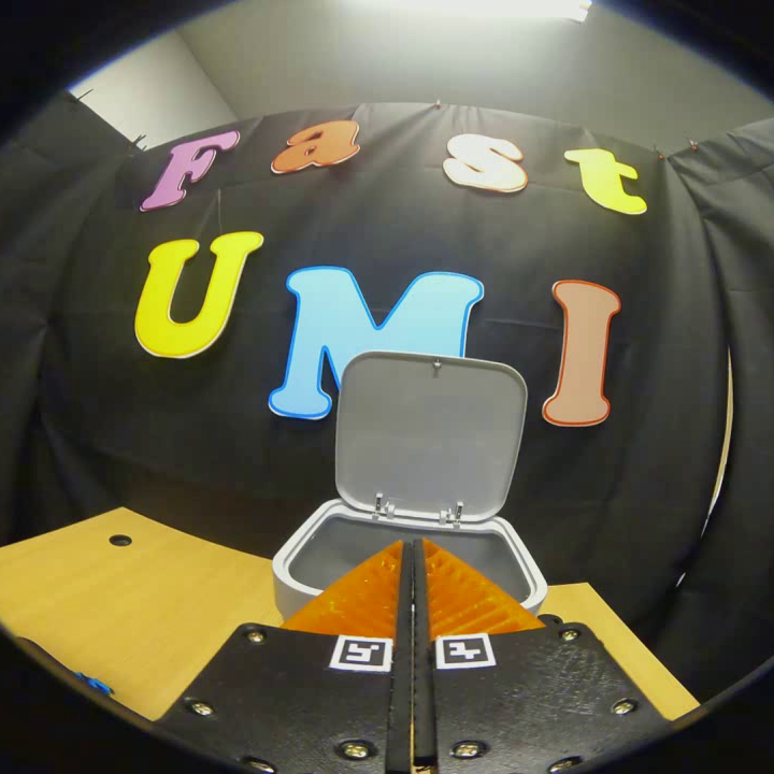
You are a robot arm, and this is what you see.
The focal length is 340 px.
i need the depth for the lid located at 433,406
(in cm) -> 32.9
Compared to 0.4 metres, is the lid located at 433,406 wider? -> Nope
